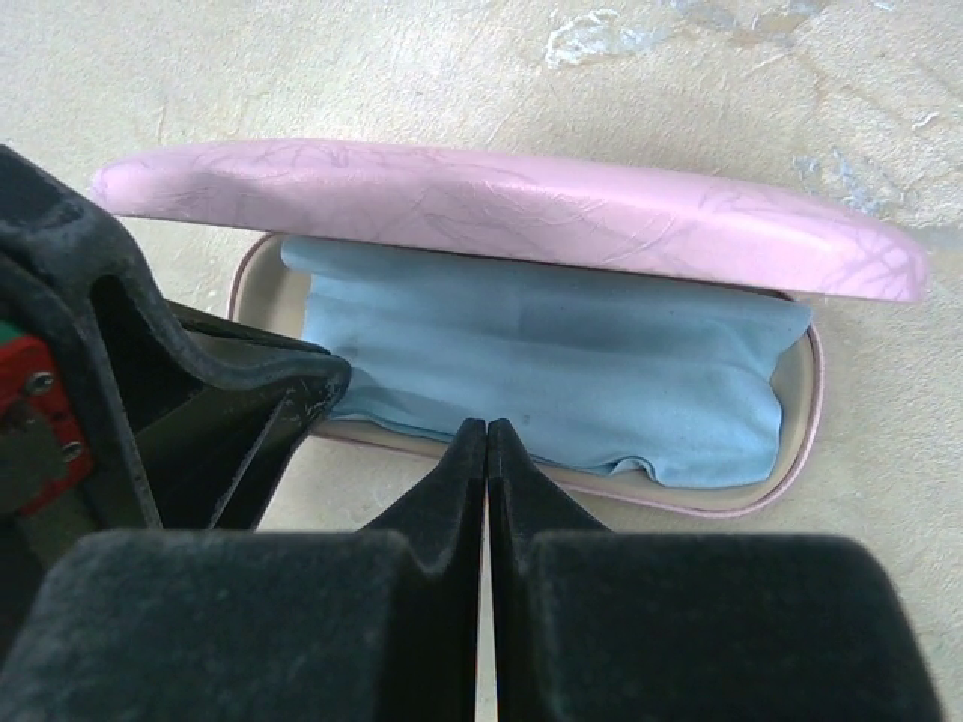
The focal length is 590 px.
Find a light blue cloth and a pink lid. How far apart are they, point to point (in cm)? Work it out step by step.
Light blue cloth: at (617, 372), depth: about 15.6 cm
Pink lid: at (673, 224), depth: about 8.7 cm
Offset across the image: about 2.3 cm
Depth offset = 15.6 - 8.7 = 6.9 cm
Straight-line distance = sqrt(offset across the image^2 + depth offset^2) = sqrt(2.3^2 + 6.9^2) = 7.3 cm
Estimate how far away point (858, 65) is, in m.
0.147
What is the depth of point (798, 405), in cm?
15.0
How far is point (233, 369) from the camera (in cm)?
10.8
